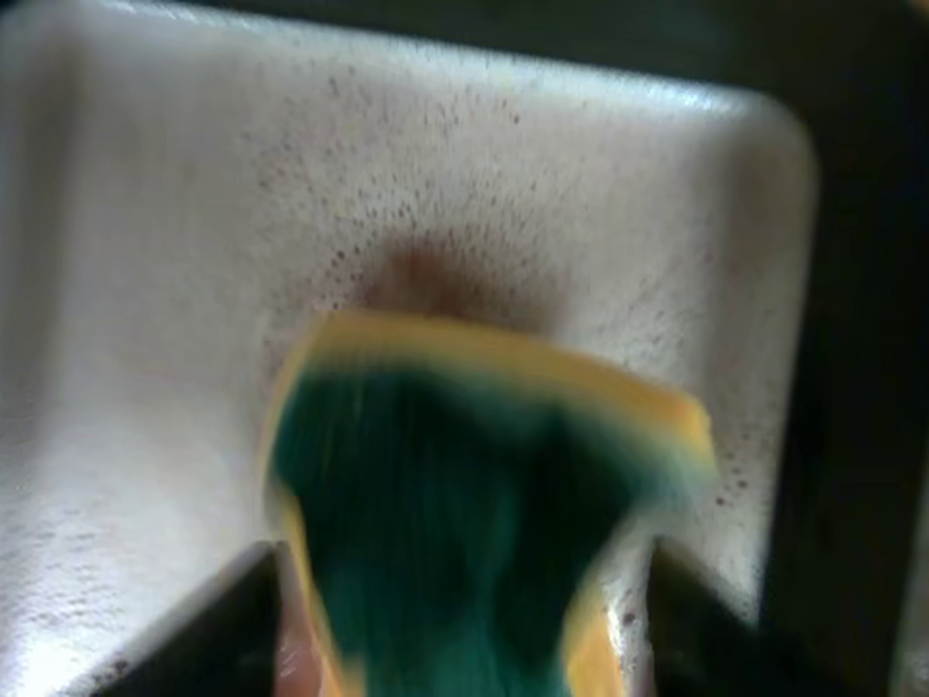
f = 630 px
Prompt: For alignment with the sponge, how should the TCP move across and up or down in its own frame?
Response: 0.1 cm right, 1.3 cm up

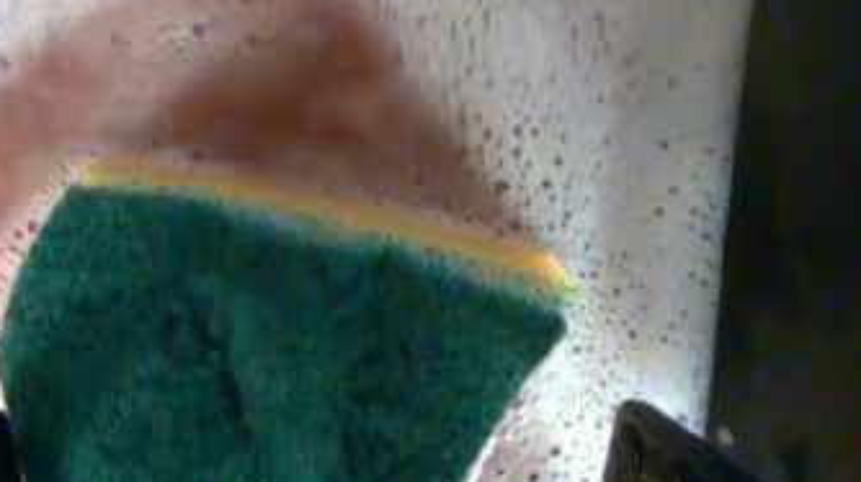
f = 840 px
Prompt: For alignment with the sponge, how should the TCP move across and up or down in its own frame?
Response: 0.4 cm left, 0.8 cm up

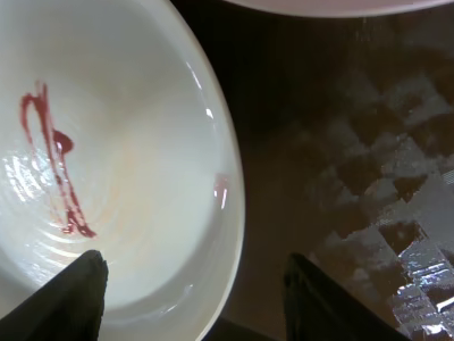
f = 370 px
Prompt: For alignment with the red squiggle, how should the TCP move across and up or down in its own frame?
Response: 5.7 cm left, 0.1 cm up

